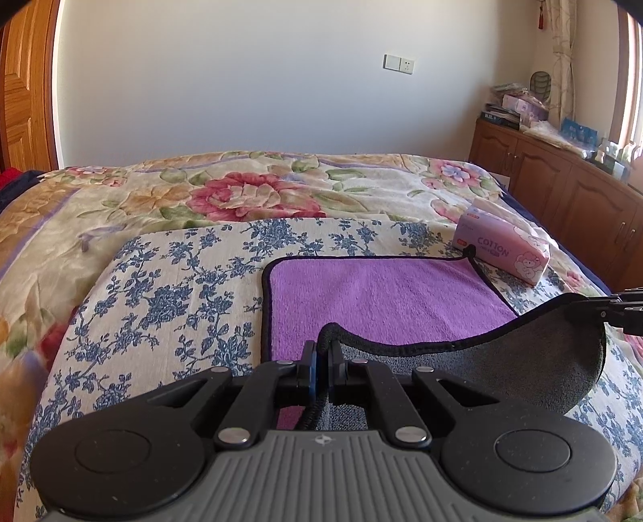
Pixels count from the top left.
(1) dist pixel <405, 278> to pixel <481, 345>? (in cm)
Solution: 14.8
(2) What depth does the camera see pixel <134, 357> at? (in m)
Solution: 0.215
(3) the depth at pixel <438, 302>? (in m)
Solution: 0.316
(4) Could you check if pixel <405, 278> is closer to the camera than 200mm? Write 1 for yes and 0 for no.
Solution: 0
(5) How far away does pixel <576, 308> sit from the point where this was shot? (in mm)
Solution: 194
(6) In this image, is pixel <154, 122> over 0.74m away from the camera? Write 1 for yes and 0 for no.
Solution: 1
